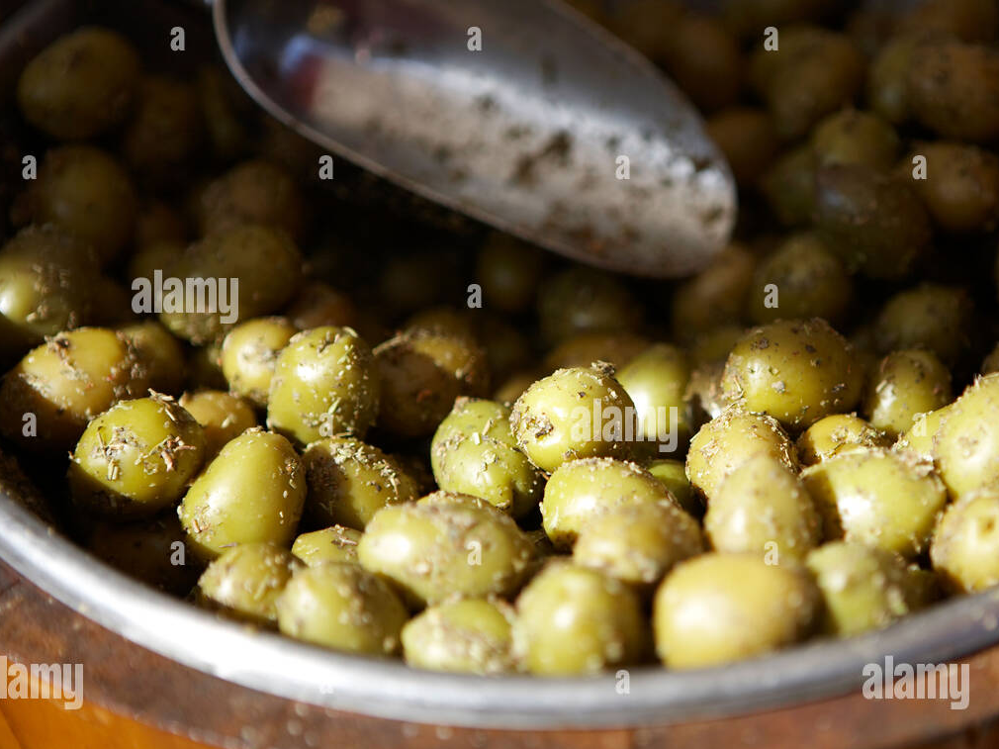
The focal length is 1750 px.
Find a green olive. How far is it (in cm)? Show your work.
Pixel: (447, 549)
Opposite edges: (359, 544), (534, 556)
Size in pixels = √((534 − 359)² + (556 − 544)²) = 175 px
True size ≈ 2.6 cm
Depth = focal length × true size ÷ size in pixels = 1750 × 2.6 ÷ 175 = 26.0 cm
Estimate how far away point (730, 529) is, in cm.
25.5
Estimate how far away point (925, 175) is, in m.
0.341
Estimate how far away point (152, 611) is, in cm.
24.3
